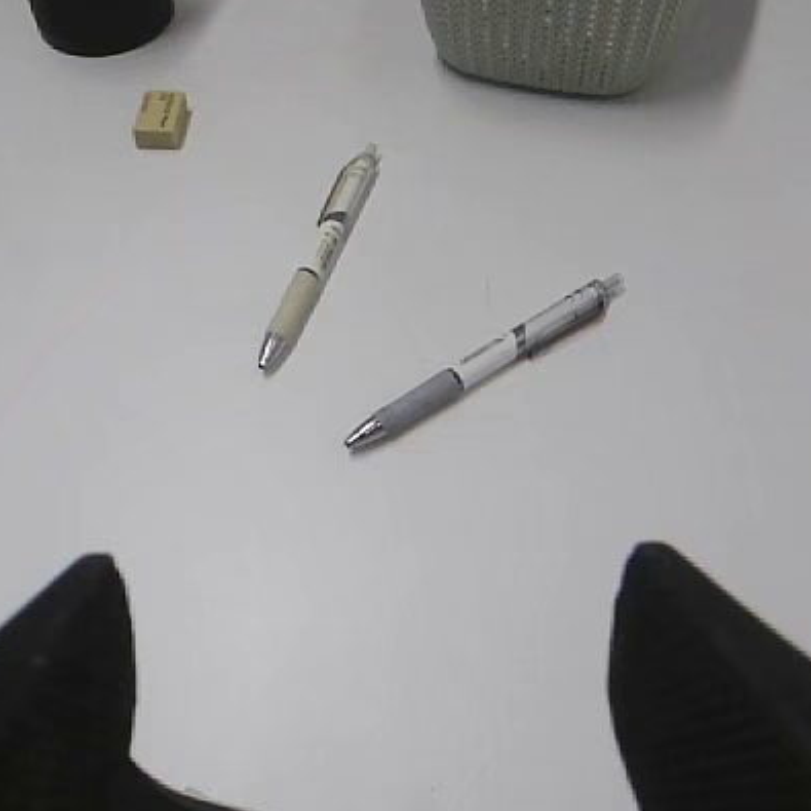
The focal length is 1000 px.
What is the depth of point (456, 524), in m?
0.373
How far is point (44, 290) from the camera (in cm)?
45.0
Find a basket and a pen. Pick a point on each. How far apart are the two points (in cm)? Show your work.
Basket: pixel (580, 27), depth ~ 47.4 cm
Pen: pixel (584, 304), depth ~ 42.3 cm
Difference across the image ~ 13.5 cm
Depth difference = 47.4 - 42.3 = 5.1 cm
Total distance = sqrt(difference across the image**2 + depth difference**2) = sqrt(13.5**2 + 5.1**2) = 14.4 cm
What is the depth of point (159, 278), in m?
0.452
